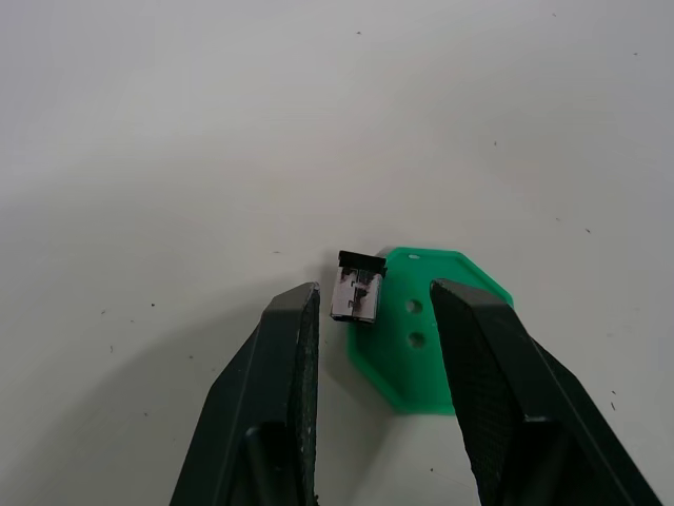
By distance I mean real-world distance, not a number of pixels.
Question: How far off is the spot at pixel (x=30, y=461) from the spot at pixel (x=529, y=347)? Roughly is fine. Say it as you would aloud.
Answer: eleven centimetres

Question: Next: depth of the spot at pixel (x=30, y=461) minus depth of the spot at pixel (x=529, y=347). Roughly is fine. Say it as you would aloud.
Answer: two centimetres

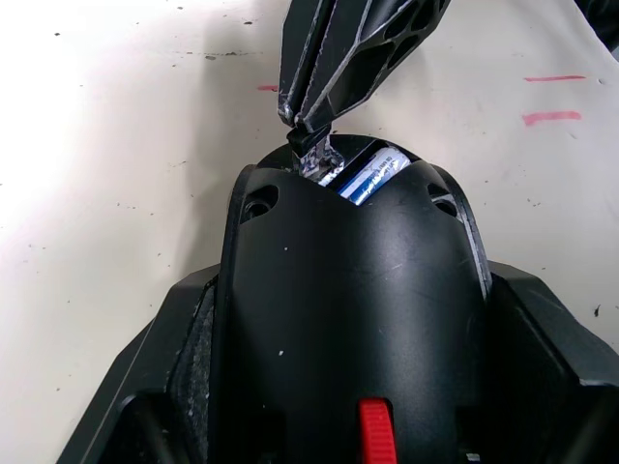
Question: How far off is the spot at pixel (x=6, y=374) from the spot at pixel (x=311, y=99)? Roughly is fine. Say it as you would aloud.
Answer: ten centimetres

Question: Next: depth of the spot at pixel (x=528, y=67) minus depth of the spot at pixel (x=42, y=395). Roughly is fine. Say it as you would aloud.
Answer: six centimetres

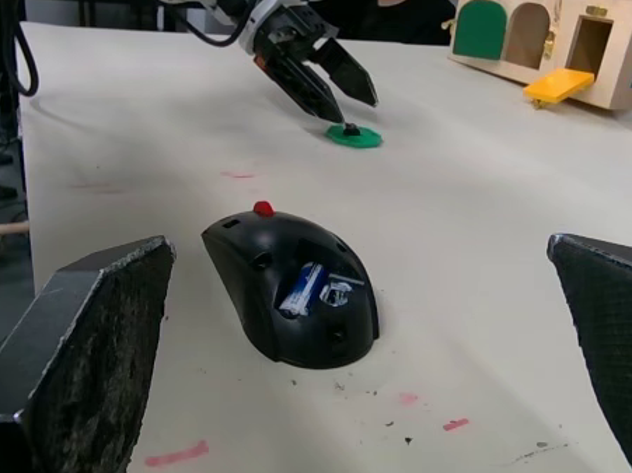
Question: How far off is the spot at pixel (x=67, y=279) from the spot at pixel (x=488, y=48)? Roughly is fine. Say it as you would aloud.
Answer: eighty-four centimetres

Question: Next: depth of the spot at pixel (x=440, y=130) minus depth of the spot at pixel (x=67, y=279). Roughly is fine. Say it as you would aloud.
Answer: forty-six centimetres

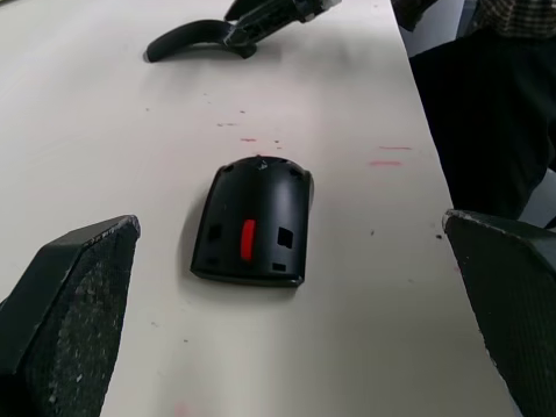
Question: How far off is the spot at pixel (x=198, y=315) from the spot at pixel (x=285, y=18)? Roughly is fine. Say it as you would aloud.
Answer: thirty-one centimetres

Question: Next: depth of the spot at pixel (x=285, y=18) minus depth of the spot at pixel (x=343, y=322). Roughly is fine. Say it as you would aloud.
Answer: twenty centimetres

